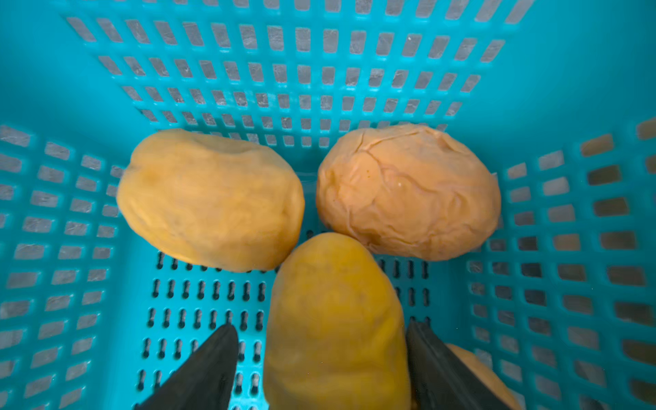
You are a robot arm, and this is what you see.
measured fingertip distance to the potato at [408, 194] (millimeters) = 65
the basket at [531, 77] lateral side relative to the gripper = right
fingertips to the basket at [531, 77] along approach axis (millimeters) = 38
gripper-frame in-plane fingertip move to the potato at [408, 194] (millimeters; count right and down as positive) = (36, -48)
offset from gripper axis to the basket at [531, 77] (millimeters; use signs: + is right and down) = (81, -89)
